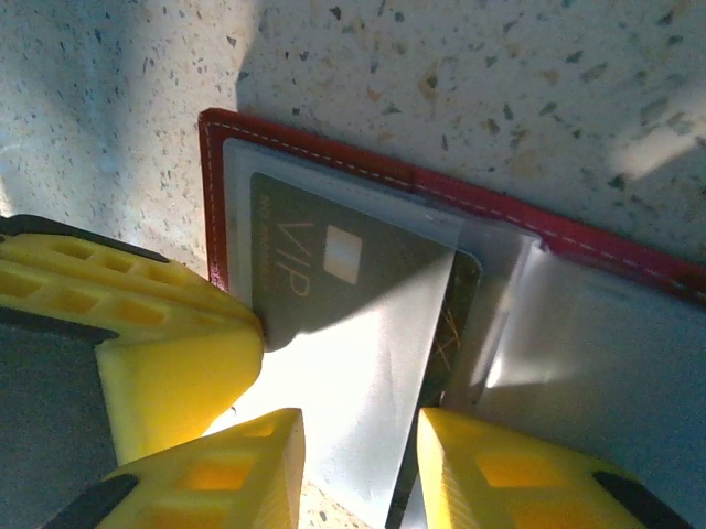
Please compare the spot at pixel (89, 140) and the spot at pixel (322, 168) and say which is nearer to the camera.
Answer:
Comparing the spot at pixel (89, 140) with the spot at pixel (322, 168), the nearer to the camera is the spot at pixel (322, 168).
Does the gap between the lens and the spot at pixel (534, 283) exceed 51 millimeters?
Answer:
yes
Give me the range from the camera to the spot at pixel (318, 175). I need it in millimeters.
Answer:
From where the picture was taken, the spot at pixel (318, 175) is about 84 millimeters away.
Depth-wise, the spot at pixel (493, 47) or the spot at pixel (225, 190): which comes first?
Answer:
Depth-wise, of the spot at pixel (493, 47) and the spot at pixel (225, 190), the nearer is the spot at pixel (493, 47).
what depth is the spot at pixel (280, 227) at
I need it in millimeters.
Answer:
The image puts the spot at pixel (280, 227) at a depth of 95 millimeters.
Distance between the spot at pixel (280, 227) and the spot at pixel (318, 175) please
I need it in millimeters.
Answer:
The segment joining the spot at pixel (280, 227) and the spot at pixel (318, 175) has a length of 17 millimeters.
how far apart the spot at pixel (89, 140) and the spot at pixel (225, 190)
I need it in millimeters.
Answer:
As the crow flies, the spot at pixel (89, 140) to the spot at pixel (225, 190) is 92 millimeters.
